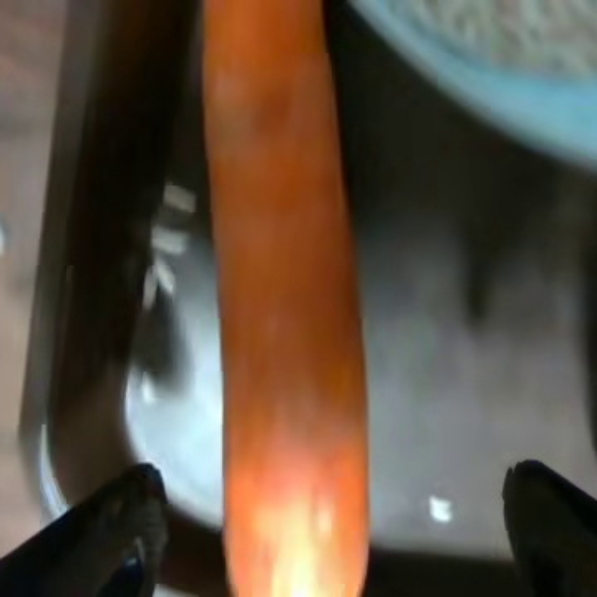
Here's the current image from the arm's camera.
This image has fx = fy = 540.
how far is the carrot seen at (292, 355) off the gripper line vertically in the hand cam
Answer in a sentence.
In the tool frame, the up-or-down offset from the tool line to the carrot seen at (292, 355) is 0.027 m up.
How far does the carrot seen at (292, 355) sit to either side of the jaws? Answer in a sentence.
The left/right gap between the gripper fingers and the carrot seen at (292, 355) measures 0.006 m left.
